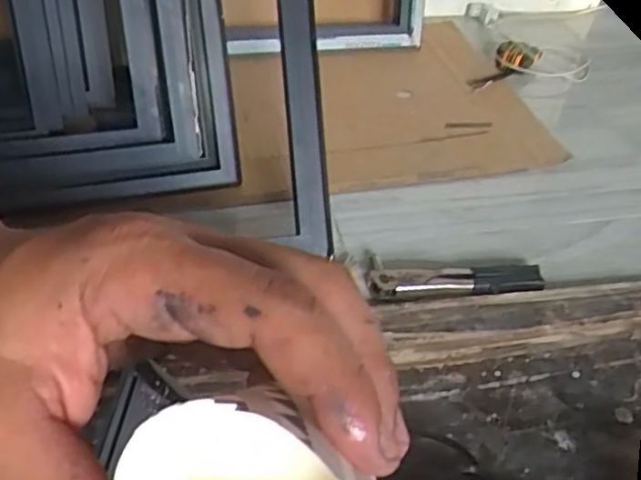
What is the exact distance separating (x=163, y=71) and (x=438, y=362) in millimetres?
611

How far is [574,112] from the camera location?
4.242 ft

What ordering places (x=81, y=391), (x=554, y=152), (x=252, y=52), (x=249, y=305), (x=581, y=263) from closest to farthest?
1. (x=249, y=305)
2. (x=81, y=391)
3. (x=581, y=263)
4. (x=554, y=152)
5. (x=252, y=52)

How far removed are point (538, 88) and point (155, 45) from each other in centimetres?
76.9

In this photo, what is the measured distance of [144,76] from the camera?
107.7cm

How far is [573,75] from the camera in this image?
1.38 meters

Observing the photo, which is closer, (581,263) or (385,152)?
(581,263)

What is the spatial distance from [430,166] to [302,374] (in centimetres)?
100.4

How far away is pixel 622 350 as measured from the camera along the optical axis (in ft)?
2.75

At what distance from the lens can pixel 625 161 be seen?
1.14 metres

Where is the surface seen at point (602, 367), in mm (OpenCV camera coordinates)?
(347, 157, 816)

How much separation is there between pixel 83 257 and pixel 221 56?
90.8cm

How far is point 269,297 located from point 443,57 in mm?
1320

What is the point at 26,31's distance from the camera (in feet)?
3.63

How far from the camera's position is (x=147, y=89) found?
3.529 ft

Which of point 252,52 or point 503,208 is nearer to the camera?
point 503,208

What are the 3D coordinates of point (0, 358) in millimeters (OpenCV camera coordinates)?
(-78, 29, 161)

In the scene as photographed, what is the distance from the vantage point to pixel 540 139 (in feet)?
3.79

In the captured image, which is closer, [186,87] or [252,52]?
[186,87]

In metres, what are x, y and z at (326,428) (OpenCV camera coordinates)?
(0.001, 0.042, 0.149)

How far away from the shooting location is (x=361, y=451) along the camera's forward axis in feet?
0.49

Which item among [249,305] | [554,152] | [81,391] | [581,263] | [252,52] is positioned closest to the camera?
[249,305]

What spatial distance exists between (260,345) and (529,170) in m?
1.05
